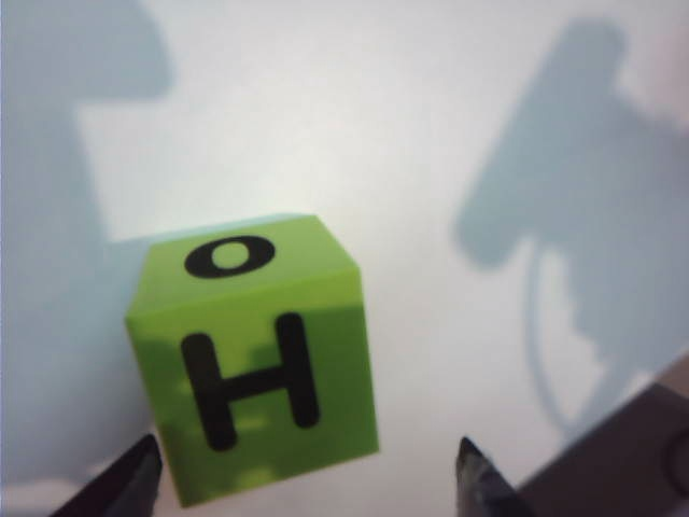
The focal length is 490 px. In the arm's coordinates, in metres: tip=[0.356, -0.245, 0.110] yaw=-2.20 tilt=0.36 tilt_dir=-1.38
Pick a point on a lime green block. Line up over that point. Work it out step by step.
Lime green block: pixel (230, 309)
Going straight down, the gripper lands at: (291, 397)
Offset right in the image ≈ -0.013 m
Offset up in the image ≈ 0.024 m
Image right, in the arm's axes = (cos(yaw), sin(yaw)) = (cos(-2.20), sin(-2.20)) = (-0.589, -0.808)
Image up, in the arm's axes = (-sin(yaw), cos(yaw)) = (0.808, -0.589)
Move = offset right · image right + offset up · image up = -0.013 · (-0.589, -0.808) + 0.024 · (0.808, -0.589) = (0.027, -0.004) m
Goal = tip + move = (0.356, -0.245) + (0.027, -0.004) = (0.383, -0.249) m
Distance to move = √(0.027² + (-0.004)²) = 0.027 m
Lined up already (within 0.02 m)? 0.027 ≥ 0.02, so no
